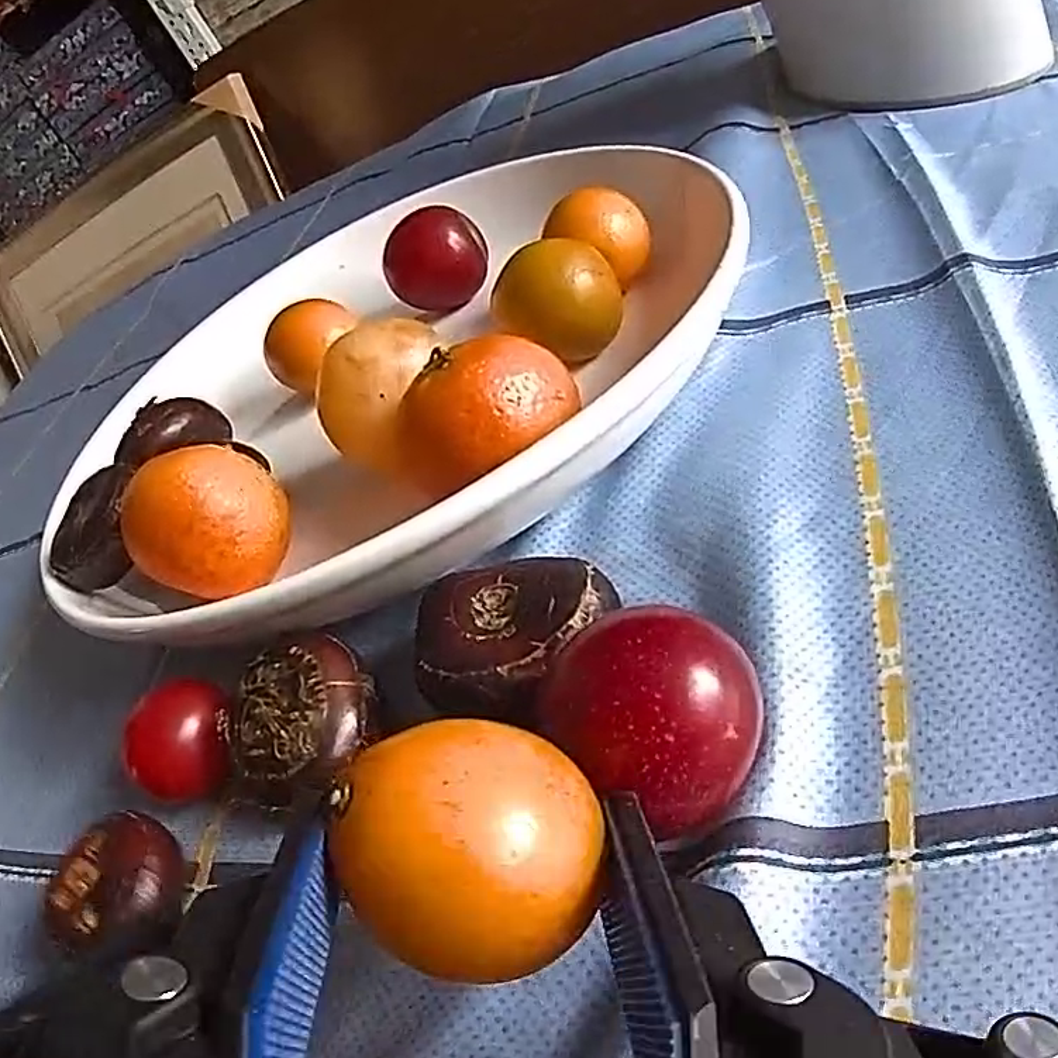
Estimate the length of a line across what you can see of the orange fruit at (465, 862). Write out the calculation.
True size ~ 3.5 cm
Opposite edges: (465, 720), (465, 981)
Apparent size = 981 - 720 = 261 px
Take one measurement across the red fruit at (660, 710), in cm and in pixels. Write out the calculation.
True size ~ 3.6 cm
Opposite edges: (572, 640), (745, 778)
Apparent size = sqrt((745 - 572)**2 + (778 - 640)**2) = 221 px
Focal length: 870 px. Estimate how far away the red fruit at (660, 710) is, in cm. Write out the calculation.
Depth = focal length * true size / apparent size = 870 * 3.6 / 221 = 14.2 cm
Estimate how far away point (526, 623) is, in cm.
17.3
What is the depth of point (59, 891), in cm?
17.2
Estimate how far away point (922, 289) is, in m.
0.214
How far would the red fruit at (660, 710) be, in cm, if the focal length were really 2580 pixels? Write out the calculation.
Depth = focal length * true size / apparent size = 2580 * 3.6 / 221 = 42.0 cm
